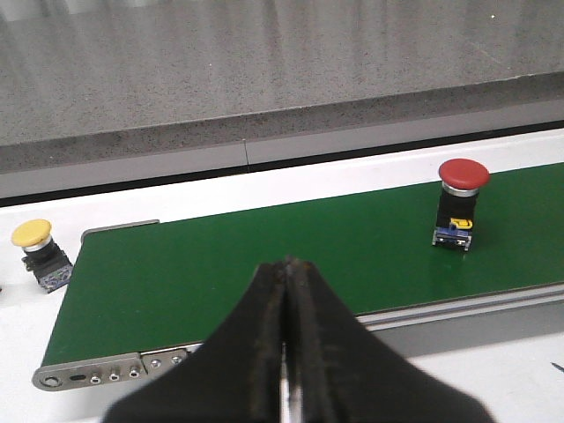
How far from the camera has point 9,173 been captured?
582 mm

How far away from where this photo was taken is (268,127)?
1.918 ft

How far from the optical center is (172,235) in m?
0.432

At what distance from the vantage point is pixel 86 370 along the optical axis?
0.326 m

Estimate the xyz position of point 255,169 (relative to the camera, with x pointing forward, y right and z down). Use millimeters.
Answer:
(636, -41, -33)

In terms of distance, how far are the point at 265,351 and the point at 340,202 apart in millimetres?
383

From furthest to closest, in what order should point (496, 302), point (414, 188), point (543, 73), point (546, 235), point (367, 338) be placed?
point (543, 73) > point (414, 188) > point (546, 235) > point (496, 302) > point (367, 338)

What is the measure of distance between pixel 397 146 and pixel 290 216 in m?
0.273

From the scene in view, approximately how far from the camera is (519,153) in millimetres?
609

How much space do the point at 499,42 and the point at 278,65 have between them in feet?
1.146

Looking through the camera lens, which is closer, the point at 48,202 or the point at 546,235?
the point at 546,235

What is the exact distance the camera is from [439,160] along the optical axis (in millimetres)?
612

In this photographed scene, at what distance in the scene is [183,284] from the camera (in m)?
0.380

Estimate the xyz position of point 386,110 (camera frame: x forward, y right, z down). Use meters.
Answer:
(0.592, 0.142, -0.111)

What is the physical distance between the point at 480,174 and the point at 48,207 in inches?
21.37

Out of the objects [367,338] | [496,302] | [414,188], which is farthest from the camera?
[414,188]

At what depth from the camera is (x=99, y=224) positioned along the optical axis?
0.560m

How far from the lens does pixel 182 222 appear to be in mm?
446

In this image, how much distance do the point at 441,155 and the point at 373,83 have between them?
0.471ft

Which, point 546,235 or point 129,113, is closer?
point 546,235

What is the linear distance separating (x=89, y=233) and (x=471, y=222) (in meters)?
0.366

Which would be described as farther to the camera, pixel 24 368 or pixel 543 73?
pixel 543 73

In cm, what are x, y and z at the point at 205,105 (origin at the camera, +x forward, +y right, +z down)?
(59.4, -10.6, -11.9)
